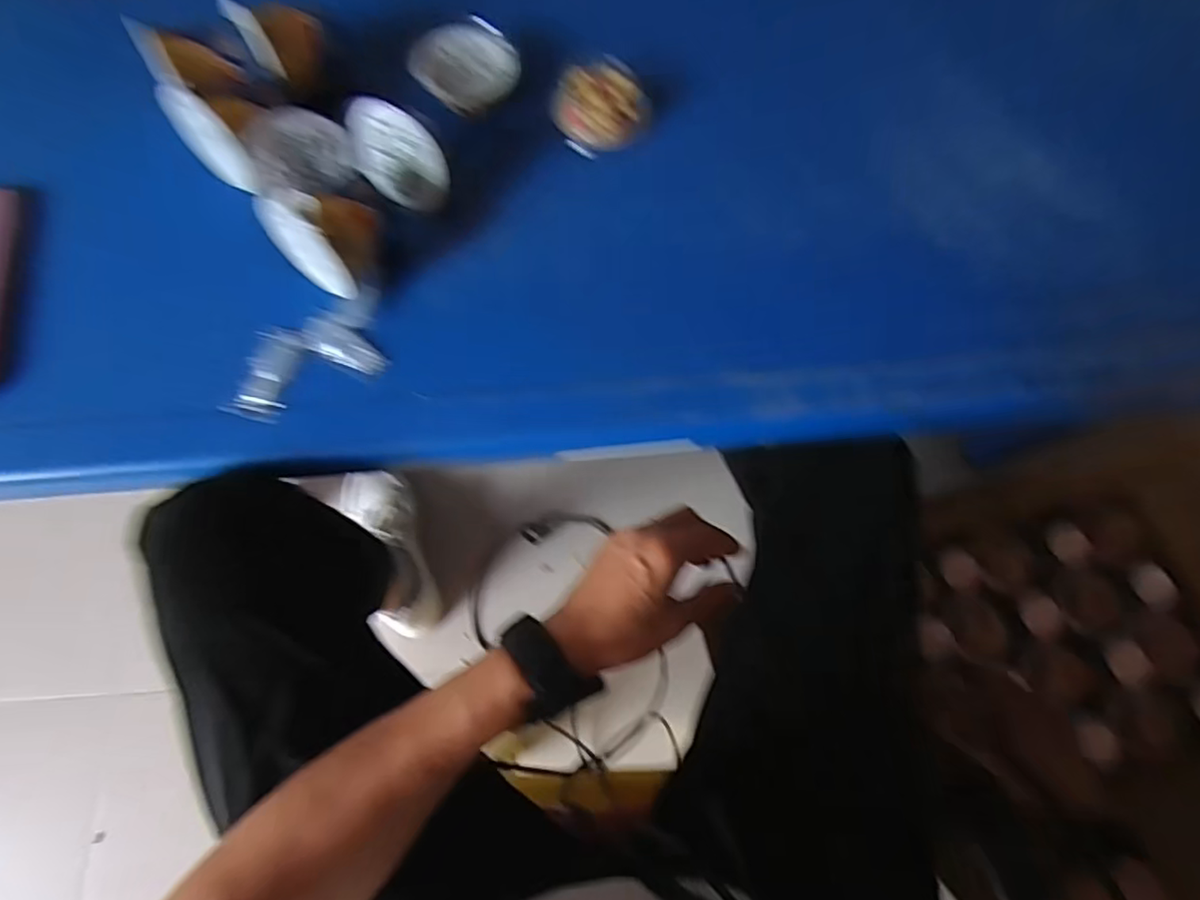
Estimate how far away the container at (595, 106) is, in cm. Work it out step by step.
Opposite edges: (575, 63), (621, 148)
Real size ≈ 7.2 cm
Apparent size = sqrt((621 - 575)^2 + (148 - 63)^2) = 97 px
Focal length ≈ 610 px
Depth = focal length * real size / apparent size = 610 * 7.2 / 97 = 45.3 cm
